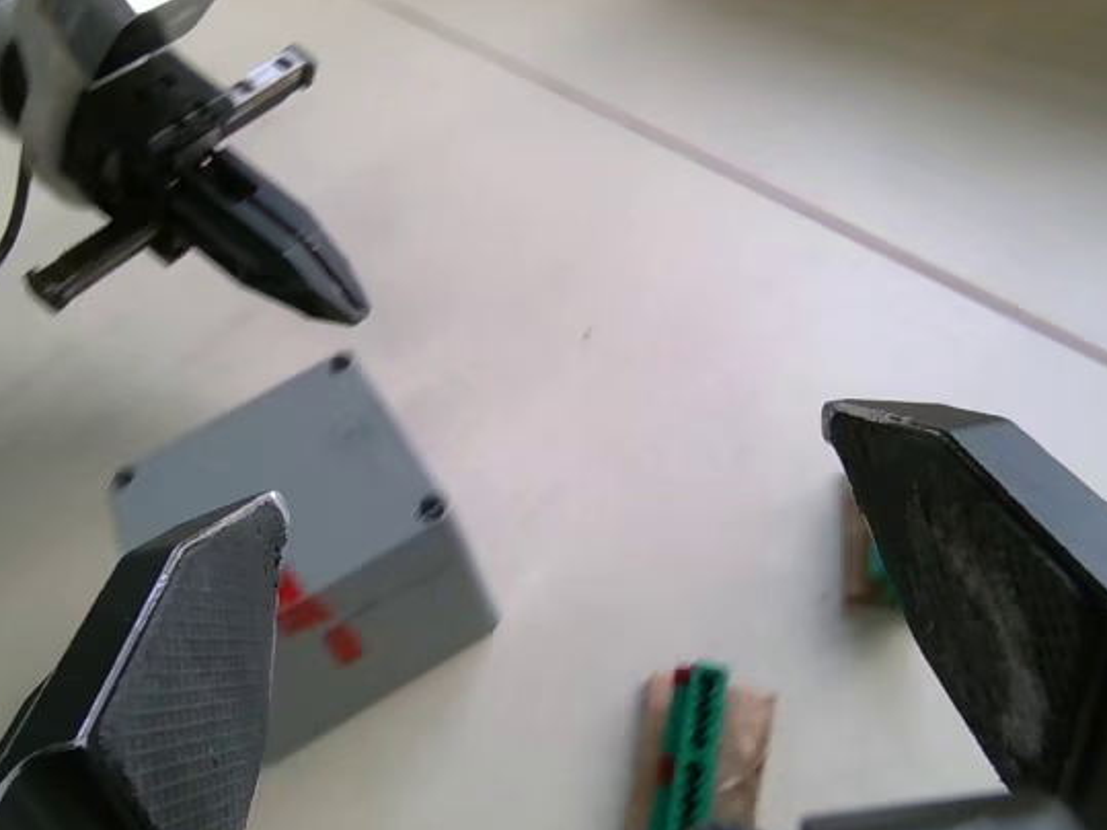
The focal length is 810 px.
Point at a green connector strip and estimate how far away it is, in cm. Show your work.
Pixel: (691, 746)
Endpoints: (665, 756), (715, 765)
Span in pixels = sqrt((715 - 665)**2 + (765 - 756)**2) = 51 px
Real span ~ 1.1 cm
Depth = focal length * real span / span in pixels = 810 * 1.1 / 51 = 17.5 cm
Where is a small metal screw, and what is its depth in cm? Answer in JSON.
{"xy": [432, 506], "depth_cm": 18.4}
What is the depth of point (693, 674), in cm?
17.8
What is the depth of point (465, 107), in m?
0.384
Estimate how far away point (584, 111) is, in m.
0.362
